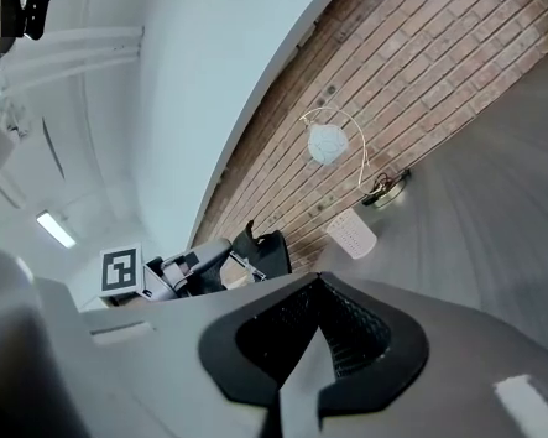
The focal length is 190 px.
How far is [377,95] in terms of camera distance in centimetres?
50.4

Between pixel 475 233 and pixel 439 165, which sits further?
pixel 439 165

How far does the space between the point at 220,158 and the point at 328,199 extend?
25.44 inches

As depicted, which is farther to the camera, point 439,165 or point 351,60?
point 351,60

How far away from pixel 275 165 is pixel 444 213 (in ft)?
2.772

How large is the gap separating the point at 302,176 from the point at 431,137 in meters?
0.610

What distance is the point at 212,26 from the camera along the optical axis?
60.8 cm

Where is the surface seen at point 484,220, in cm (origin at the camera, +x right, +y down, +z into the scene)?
(29.1, 1.9, 16.3)

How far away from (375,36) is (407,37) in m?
0.115

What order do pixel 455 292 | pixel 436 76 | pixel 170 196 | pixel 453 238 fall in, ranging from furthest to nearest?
1. pixel 170 196
2. pixel 436 76
3. pixel 453 238
4. pixel 455 292

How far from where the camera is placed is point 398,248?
31.8cm

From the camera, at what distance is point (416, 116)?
1.504ft

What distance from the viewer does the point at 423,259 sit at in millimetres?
239

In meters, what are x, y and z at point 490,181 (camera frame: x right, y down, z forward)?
(0.362, -0.047, 0.179)

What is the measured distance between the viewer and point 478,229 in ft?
0.548

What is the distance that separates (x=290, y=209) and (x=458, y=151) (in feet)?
2.879

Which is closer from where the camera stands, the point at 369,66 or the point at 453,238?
the point at 453,238

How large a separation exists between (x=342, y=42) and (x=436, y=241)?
73.1cm

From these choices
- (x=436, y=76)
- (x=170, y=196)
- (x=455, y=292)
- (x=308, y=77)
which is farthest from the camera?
(x=170, y=196)

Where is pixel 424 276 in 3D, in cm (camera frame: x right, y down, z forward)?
(21.1, 9.5, 21.5)

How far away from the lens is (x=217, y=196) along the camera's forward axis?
1.525m

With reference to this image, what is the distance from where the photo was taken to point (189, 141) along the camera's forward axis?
45.14 inches

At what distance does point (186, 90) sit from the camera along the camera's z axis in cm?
93.2
